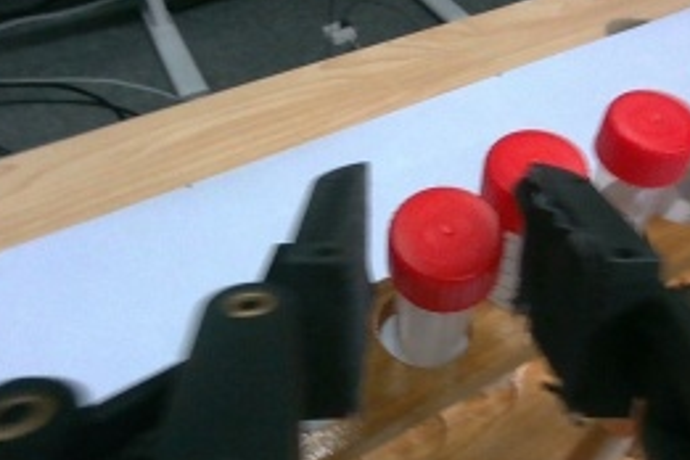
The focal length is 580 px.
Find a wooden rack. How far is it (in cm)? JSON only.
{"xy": [458, 421], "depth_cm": 19.3}
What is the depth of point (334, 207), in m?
0.088
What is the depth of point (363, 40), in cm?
153.2
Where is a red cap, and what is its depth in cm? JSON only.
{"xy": [445, 239], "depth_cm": 8.6}
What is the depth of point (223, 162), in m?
0.332
